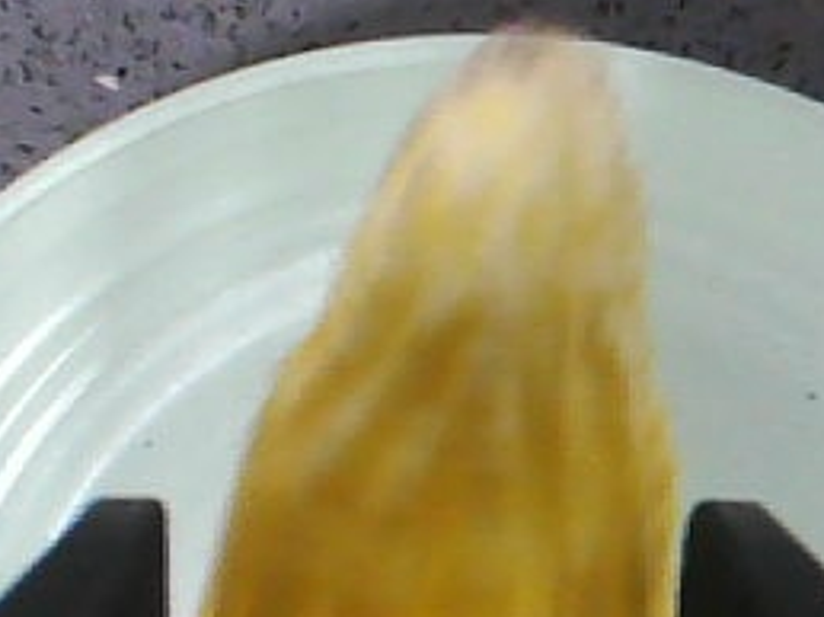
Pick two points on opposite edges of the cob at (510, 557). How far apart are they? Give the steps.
Physical span ≈ 3.5 cm
Edge pixels: (231, 522), (674, 578)
Span in the image = √((674 - 231)² + (578 - 522)²) = 447 px
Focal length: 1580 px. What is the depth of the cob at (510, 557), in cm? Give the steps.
Depth = focal length · physical span / span in the image = 1580 · 3.5 / 447 = 12.4 cm
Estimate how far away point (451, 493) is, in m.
0.125
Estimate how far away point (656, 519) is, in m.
0.127
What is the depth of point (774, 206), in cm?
17.7
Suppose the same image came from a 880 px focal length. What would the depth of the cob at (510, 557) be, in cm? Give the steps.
Depth = focal length · physical span / span in the image = 880 · 3.5 / 447 = 6.9 cm
